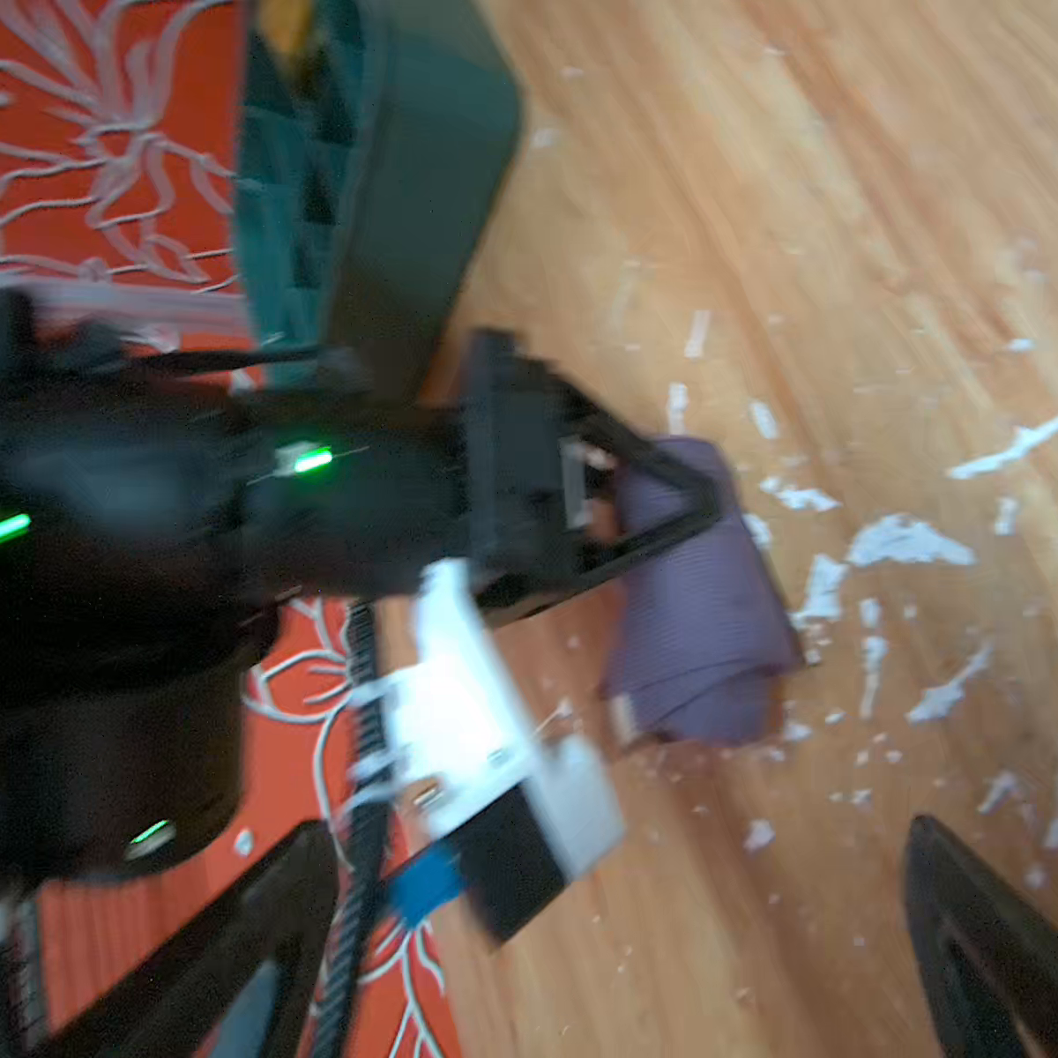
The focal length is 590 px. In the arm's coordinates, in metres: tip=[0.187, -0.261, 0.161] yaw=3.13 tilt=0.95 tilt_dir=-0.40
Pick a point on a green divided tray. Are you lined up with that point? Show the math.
Green divided tray: at (373, 156)
Going straight down, the gripper lands at: (970, 642)
Error right in the picture ≈ -0.246 m
Error up in the picture ≈ 0.179 m
Picture right, in the arm's axes = (cos(yaw), sin(yaw)) = (cos(3.13), sin(3.13)) = (-1.000, 0.012)
Picture up, in the arm's axes = (-sin(yaw), cos(yaw)) = (-0.012, -1.000)
Move = error right × picture right + error up × picture up = -0.246 × (-1.000, 0.012) + 0.179 × (-0.012, -1.000) = (0.244, -0.182) m
Target = tip + move = (0.187, -0.261) + (0.244, -0.182) = (0.431, -0.443) m
Distance to move = √(0.244² + (-0.182)²) = 0.304 m
Lined up (within 0.02 m)? 0.304 ≥ 0.02, so no
